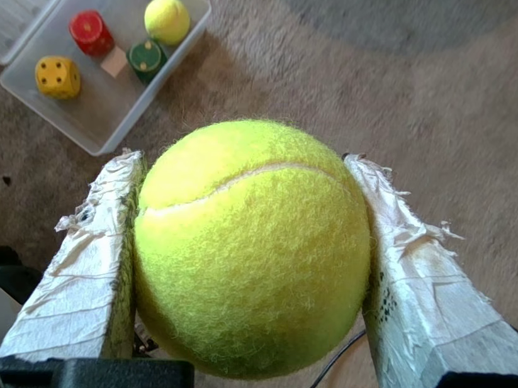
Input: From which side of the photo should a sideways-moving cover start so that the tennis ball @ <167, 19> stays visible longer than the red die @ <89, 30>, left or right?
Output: left
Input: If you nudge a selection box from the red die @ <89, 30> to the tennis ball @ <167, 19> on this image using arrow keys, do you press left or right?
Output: right
